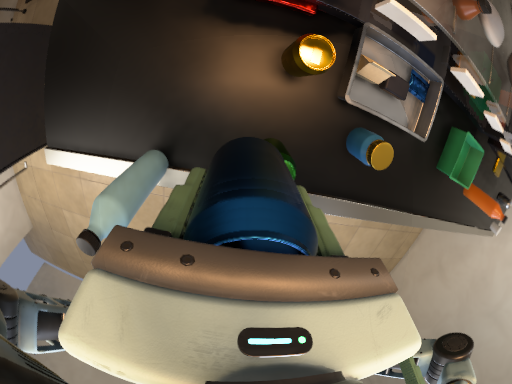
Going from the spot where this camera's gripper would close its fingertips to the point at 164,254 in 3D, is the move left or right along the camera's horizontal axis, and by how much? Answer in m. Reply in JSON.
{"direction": "left", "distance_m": 0.022}

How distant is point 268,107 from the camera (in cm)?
36.9

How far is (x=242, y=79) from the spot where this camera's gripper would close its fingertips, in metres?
0.282

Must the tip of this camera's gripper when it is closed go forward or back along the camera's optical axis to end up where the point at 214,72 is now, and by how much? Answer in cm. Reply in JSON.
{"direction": "forward", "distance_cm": 17.5}

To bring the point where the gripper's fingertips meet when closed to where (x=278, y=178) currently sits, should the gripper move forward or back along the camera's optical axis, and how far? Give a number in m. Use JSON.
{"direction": "back", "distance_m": 0.055}

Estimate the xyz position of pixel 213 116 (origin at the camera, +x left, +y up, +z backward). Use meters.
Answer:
(0.084, 0.150, -0.372)

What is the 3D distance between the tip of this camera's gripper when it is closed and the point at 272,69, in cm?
29.4

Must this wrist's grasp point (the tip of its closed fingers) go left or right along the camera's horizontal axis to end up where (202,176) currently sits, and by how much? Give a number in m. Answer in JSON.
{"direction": "left", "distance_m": 0.030}

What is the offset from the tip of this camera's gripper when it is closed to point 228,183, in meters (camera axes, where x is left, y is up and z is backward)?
(0.006, 0.001, 0.064)

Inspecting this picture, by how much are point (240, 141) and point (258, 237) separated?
9.5 cm

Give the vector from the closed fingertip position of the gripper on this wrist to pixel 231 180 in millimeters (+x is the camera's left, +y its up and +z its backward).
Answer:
(5, 2, 63)

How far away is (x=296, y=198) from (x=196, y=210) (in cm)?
4.5

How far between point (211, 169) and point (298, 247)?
0.248 ft

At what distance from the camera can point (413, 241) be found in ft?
6.612

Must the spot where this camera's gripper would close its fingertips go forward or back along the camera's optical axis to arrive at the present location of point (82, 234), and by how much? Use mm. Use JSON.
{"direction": "forward", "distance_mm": 21}

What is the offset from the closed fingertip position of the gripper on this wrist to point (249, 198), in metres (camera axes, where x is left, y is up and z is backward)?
(-0.004, -0.006, 0.077)

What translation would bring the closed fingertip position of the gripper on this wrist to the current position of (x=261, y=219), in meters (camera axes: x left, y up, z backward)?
(-0.008, -0.013, 0.082)

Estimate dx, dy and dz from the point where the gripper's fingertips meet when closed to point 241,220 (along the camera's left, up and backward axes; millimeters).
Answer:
(-1, -13, 82)

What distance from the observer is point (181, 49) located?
29.7 cm

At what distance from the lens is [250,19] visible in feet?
0.909
